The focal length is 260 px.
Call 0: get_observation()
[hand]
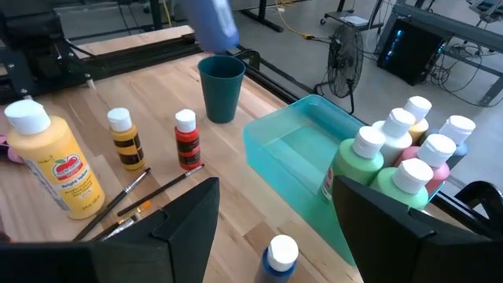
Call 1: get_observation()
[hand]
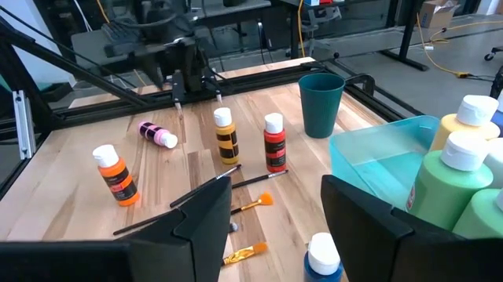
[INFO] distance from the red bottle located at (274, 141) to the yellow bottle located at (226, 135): 83 millimeters
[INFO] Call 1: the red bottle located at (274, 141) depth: 390 millimeters
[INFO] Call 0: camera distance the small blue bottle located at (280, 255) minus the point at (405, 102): -2088 millimeters
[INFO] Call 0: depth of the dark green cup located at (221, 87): 427 millimeters
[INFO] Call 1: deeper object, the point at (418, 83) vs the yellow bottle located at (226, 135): the point at (418, 83)
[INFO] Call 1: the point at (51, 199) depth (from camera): 419 millimeters
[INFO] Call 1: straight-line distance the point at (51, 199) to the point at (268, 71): 594 millimeters
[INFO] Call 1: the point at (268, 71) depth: 764 millimeters
